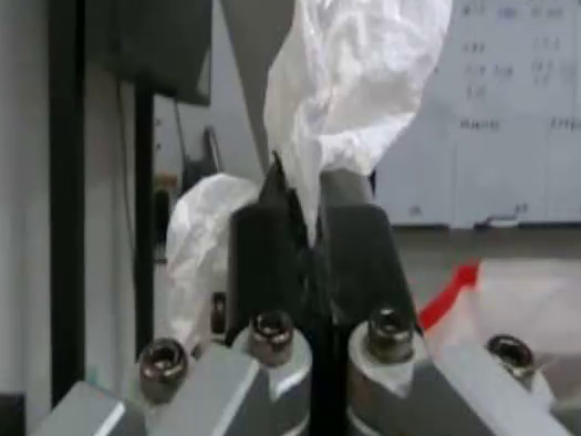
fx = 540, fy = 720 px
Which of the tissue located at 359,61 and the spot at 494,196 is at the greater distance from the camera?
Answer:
The spot at 494,196 is further away.
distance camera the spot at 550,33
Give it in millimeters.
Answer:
Somewhere near 2637 mm.
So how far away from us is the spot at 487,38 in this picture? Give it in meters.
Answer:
2.621 m from the camera.
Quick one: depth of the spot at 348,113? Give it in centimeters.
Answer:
About 13.5 cm.
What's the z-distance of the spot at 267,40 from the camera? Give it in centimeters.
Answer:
The spot at 267,40 sits about 165.2 cm away.
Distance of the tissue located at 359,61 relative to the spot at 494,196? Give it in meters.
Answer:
I'd say 2.738 m.
